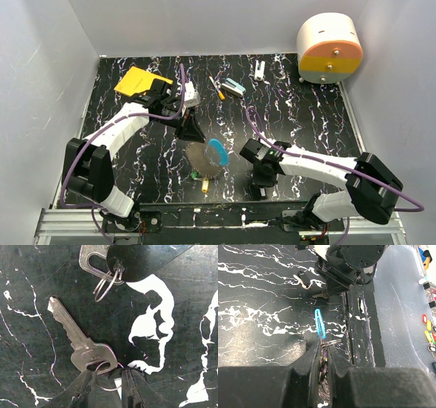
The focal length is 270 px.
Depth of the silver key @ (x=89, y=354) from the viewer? I'd estimate 14.6 cm.
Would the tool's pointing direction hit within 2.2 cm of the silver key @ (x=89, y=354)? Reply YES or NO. YES
